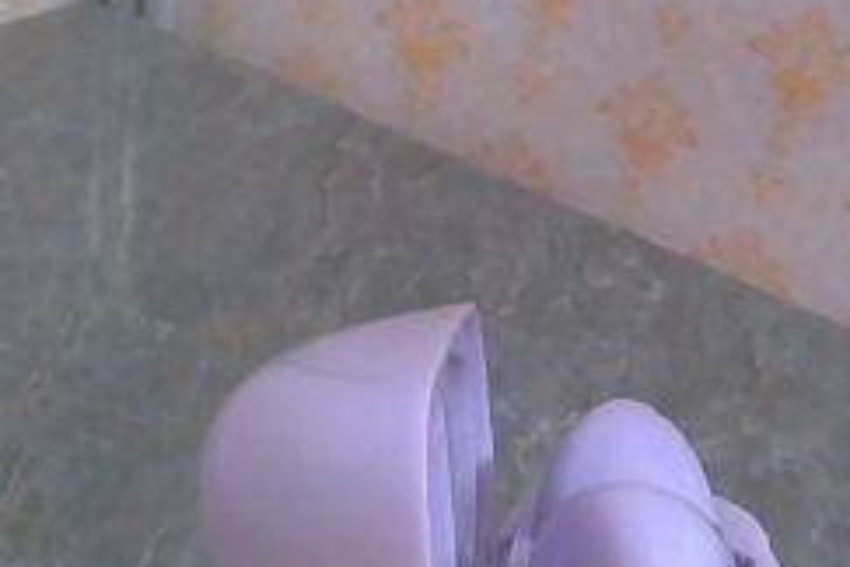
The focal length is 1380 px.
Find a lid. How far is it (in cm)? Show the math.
Pixel: (351, 453)
Edges: (201, 512), (487, 512)
Apparent size = 487 − 201 = 286 px
Physical size ≈ 1.7 cm
Distance from the camera = focal length × physical size / apparent size = 1380 × 1.7 / 286 = 8.2 cm
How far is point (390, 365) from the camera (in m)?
0.082
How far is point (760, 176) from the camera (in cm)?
71.2
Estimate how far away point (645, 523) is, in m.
0.078
